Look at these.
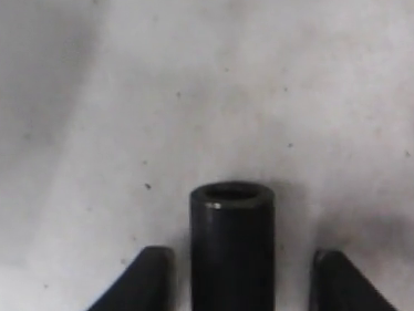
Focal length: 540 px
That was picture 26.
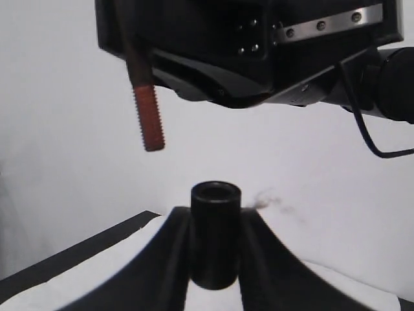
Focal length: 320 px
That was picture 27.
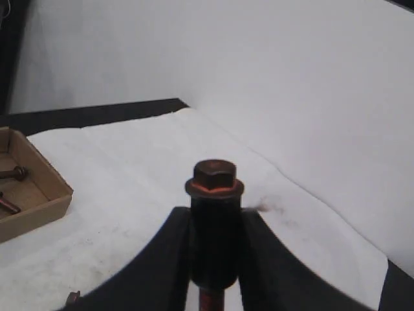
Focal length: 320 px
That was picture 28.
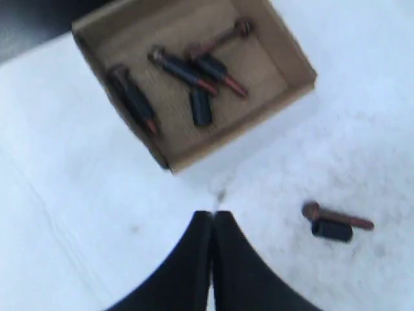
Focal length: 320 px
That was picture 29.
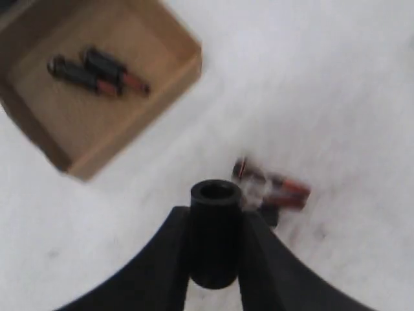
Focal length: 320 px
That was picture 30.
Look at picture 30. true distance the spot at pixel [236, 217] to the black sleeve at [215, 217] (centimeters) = 0.8
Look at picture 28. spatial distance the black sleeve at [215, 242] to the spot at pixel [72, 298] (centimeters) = 30.2
